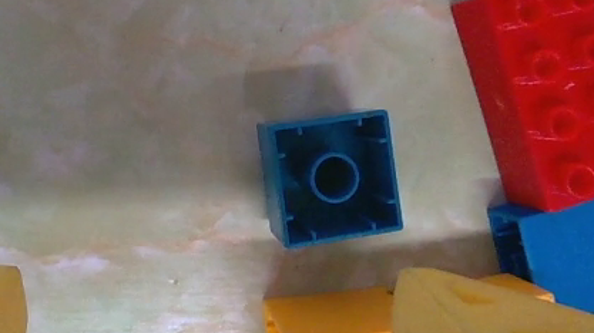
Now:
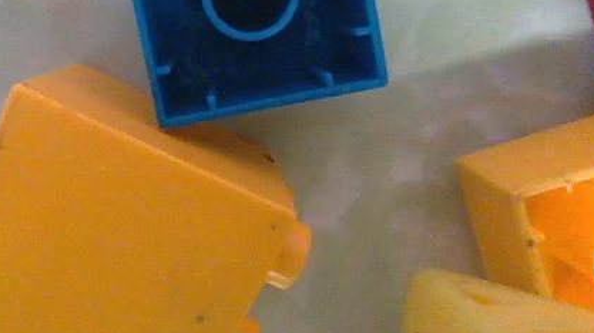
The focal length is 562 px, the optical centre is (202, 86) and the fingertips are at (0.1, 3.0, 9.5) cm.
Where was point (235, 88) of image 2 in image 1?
[324, 227]
